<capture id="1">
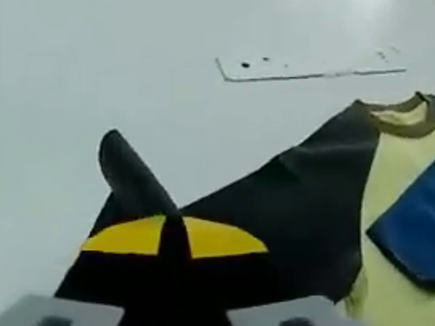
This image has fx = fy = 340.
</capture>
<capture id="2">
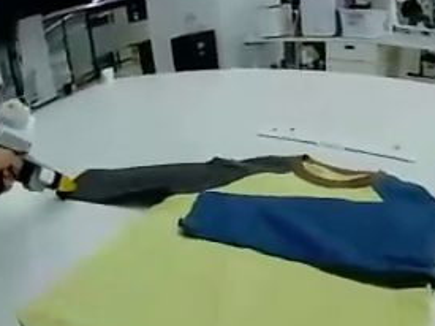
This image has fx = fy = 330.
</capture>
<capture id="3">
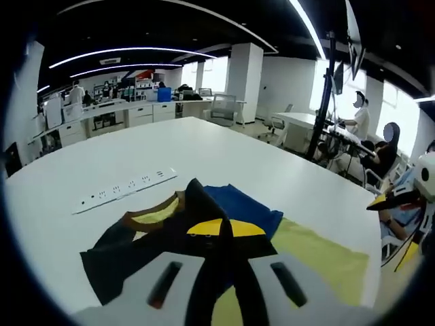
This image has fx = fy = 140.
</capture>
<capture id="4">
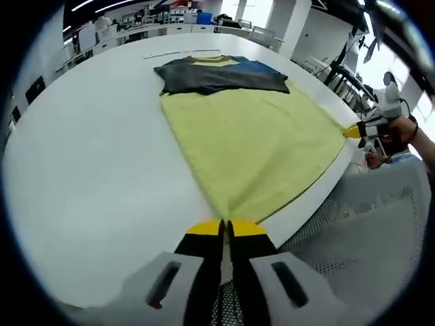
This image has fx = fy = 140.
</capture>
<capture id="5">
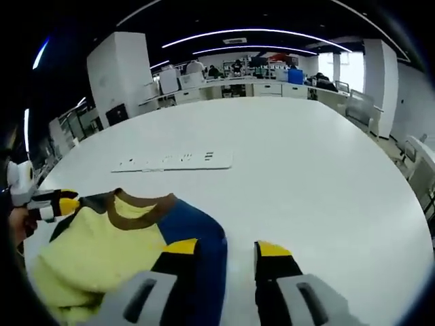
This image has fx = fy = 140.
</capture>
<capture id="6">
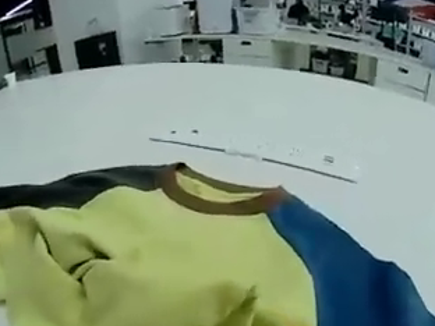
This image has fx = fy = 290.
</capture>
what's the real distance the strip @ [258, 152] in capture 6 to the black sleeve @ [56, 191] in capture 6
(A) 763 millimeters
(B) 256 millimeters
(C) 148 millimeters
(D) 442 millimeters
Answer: B
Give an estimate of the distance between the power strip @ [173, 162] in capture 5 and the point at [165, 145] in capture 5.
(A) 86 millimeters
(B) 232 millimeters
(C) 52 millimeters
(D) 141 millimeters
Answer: A
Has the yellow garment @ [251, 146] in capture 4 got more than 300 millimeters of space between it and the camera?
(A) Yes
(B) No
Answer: B
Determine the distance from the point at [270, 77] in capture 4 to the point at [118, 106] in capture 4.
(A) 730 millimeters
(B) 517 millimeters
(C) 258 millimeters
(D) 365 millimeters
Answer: D
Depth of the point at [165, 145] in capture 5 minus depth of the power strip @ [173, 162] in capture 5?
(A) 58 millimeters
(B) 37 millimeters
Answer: A
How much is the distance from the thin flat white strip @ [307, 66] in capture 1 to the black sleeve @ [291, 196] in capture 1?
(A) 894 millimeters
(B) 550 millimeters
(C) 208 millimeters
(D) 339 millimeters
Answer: C
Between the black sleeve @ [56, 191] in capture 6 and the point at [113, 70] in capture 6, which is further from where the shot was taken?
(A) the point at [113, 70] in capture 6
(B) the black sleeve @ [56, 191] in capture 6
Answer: A
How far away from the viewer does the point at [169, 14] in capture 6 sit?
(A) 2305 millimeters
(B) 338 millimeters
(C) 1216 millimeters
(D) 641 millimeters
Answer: A
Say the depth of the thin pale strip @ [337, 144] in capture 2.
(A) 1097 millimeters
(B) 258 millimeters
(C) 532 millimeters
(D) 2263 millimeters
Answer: C
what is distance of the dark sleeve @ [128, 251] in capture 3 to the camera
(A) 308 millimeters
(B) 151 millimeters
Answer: B
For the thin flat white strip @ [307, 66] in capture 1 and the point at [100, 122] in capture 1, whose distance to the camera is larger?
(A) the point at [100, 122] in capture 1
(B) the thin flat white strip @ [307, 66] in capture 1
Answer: B
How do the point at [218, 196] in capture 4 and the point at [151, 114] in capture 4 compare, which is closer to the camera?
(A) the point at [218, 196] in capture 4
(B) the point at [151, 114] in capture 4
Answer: A
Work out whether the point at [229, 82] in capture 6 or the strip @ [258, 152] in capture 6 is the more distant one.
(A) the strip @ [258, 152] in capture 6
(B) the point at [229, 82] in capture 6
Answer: B
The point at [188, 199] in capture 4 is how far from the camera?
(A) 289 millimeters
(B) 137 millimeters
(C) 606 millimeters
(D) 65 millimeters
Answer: B
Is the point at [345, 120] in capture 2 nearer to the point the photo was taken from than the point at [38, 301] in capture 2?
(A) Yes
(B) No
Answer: B
